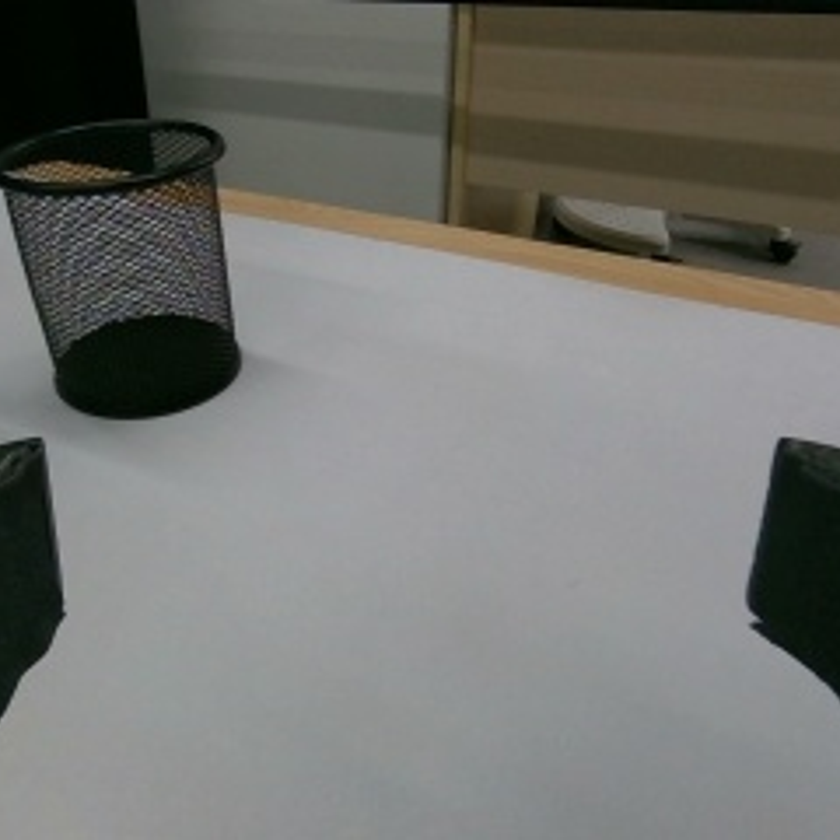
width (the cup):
75mm
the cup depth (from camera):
258mm
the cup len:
128mm
